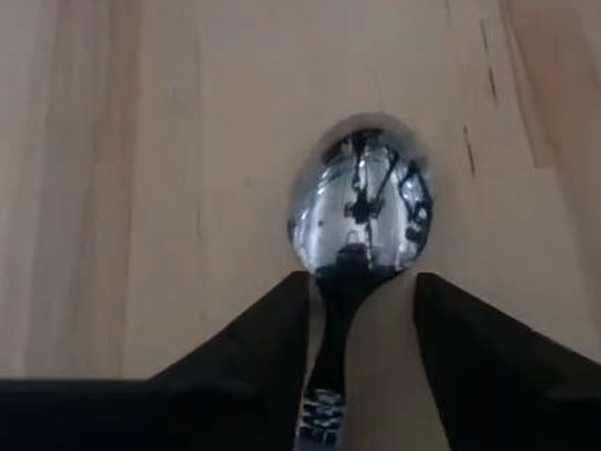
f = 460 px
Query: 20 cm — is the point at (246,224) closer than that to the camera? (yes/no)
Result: yes
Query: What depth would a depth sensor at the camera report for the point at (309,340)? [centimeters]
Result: 10.0 cm
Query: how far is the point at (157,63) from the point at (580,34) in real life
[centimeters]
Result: 11.4 cm
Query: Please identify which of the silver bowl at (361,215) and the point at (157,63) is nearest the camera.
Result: the silver bowl at (361,215)
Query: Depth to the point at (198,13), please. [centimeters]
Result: 12.9 cm
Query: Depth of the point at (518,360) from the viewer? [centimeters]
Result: 6.3 cm
